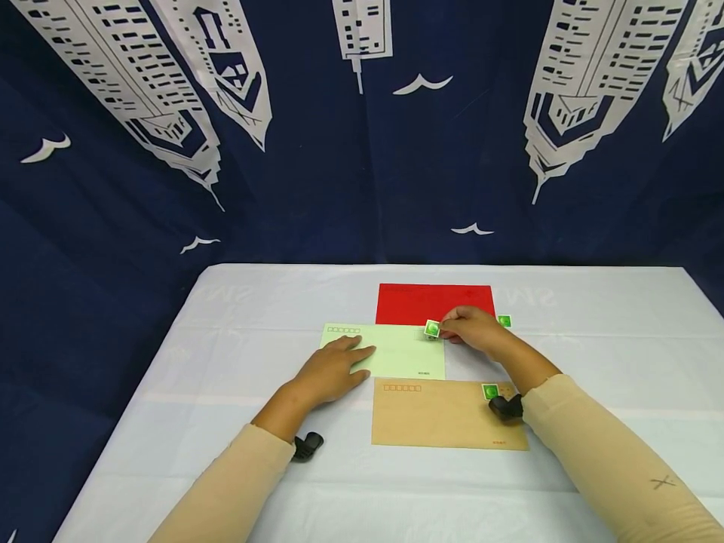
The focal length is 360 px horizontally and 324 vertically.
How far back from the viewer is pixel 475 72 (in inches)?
17.93

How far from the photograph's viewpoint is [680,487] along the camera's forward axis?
0.315 metres

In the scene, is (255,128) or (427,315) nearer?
(255,128)

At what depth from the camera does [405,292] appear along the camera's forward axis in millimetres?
710

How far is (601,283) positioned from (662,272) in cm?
13.4

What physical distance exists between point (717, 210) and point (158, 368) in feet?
3.257

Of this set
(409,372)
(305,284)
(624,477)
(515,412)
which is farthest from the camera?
(305,284)

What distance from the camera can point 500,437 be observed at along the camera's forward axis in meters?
0.507

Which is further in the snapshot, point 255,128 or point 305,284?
point 305,284

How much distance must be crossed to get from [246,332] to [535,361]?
0.487 m

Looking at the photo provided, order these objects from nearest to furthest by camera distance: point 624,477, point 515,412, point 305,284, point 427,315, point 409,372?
point 624,477
point 515,412
point 409,372
point 427,315
point 305,284

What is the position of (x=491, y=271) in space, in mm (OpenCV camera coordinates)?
(273, 1, 745)

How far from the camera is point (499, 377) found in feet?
1.864

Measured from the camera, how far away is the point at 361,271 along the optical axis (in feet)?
2.505

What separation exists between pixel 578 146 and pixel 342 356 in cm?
48.4

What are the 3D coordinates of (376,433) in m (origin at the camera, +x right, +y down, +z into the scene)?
(0.021, 0.264, 0.524)

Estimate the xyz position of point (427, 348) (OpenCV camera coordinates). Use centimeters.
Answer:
(11.5, 14.9, 62.2)

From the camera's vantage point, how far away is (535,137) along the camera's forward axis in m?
0.521

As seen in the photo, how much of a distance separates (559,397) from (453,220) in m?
0.381

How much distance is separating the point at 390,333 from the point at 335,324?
10.3 centimetres

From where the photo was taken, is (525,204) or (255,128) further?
(525,204)

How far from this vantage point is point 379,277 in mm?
745

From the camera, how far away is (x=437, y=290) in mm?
706
